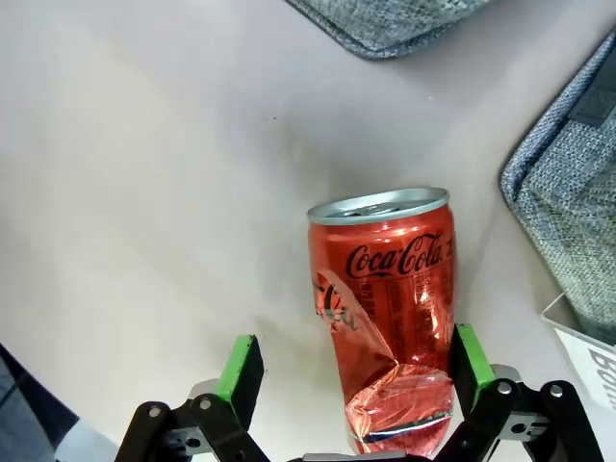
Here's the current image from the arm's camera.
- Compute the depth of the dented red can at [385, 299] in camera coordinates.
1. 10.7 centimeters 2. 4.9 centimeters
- 1
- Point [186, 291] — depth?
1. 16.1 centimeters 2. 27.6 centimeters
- 1
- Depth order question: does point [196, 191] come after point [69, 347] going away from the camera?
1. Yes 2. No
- 2
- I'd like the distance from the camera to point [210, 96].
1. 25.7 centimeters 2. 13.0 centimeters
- 2
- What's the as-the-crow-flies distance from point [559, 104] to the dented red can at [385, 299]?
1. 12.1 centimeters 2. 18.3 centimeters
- 1
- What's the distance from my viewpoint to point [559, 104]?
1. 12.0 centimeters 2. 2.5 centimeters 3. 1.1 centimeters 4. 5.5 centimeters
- 1
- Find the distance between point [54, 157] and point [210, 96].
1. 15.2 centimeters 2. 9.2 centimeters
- 2
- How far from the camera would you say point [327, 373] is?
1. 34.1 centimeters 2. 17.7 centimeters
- 2
